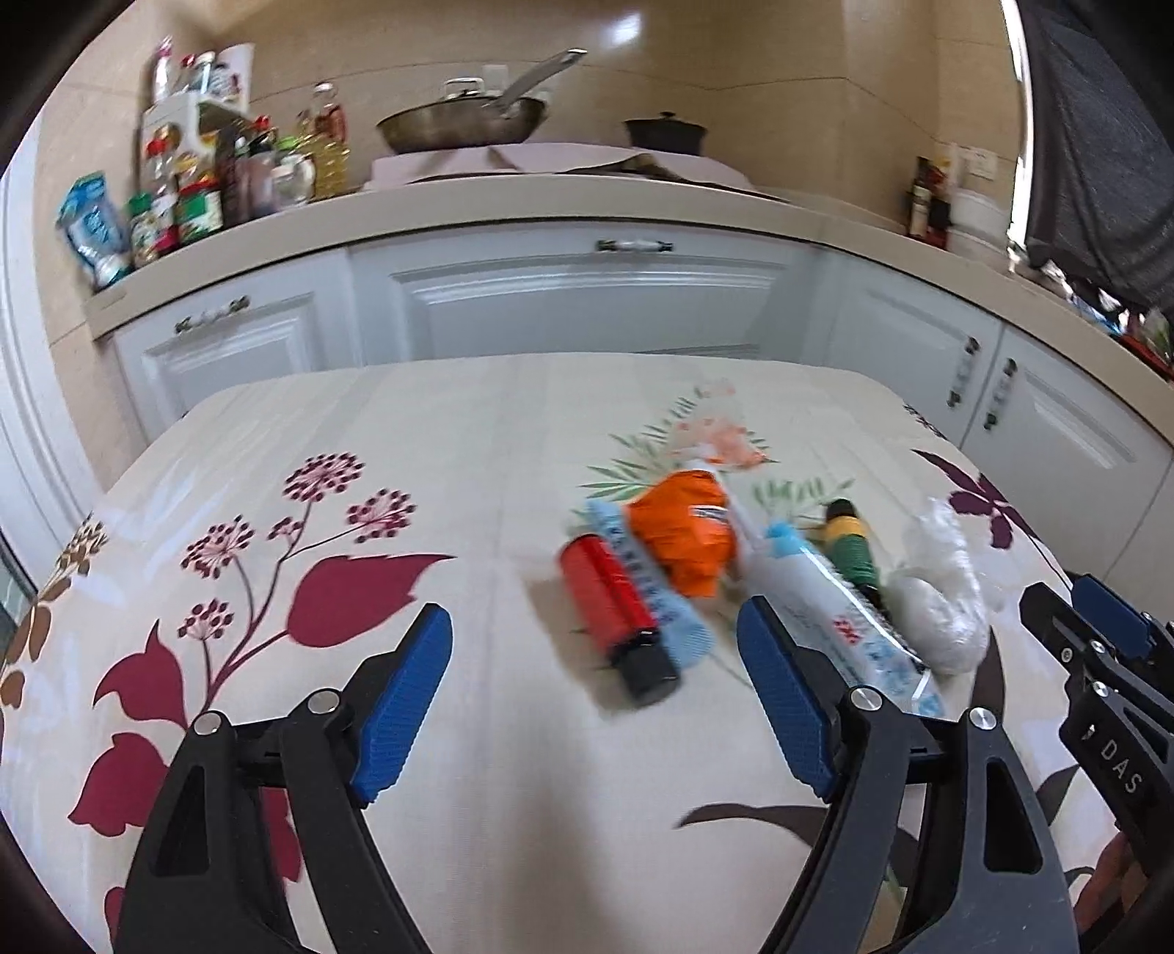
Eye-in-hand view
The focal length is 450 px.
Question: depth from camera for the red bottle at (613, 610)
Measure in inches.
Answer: 6.3

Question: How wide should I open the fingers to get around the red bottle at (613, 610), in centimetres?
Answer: 2.3

